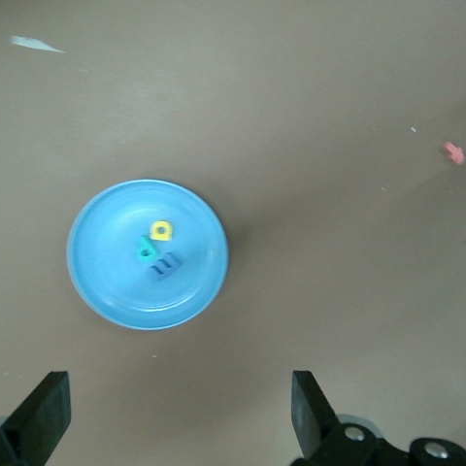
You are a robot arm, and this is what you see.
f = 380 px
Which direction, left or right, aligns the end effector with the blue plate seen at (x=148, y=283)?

Should be left.

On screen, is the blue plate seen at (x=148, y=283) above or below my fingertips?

The blue plate seen at (x=148, y=283) appears above the fingertips in the picture.

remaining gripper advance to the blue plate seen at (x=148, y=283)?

33.3 cm in the pointing direction.

